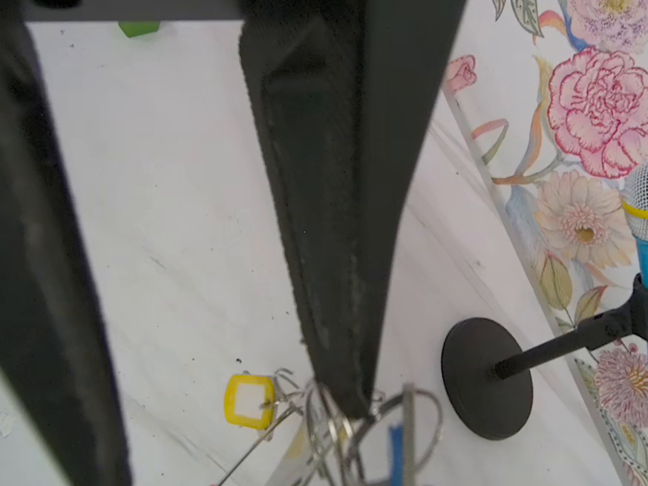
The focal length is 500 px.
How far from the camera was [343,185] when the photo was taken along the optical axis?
0.072 meters

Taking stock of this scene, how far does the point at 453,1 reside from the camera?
0.206ft

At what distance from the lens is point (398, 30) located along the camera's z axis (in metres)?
0.062

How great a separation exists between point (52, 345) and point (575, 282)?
2.135 ft

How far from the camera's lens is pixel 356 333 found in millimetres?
78

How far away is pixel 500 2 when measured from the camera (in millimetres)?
640

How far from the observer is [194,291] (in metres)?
0.403

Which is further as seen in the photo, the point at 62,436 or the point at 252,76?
the point at 252,76

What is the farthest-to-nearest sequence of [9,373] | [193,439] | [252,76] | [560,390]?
[560,390] → [193,439] → [252,76] → [9,373]

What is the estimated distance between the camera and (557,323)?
62.5cm

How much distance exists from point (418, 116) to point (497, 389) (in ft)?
1.556

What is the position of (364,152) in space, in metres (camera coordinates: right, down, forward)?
(0.006, -0.012, 0.067)

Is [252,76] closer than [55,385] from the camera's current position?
No

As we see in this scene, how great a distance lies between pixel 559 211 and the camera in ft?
1.999

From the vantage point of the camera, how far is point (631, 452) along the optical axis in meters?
0.568

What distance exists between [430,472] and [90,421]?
1.372ft

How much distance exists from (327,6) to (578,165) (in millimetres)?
608

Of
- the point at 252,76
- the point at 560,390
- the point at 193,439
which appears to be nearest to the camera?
the point at 252,76

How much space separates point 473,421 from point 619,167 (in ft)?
1.076

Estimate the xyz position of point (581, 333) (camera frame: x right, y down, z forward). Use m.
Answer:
(0.219, 0.071, 0.394)

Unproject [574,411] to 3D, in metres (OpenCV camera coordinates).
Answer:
(0.292, 0.182, 0.543)

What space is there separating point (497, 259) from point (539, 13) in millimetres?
300

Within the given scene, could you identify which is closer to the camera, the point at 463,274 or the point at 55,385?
the point at 55,385
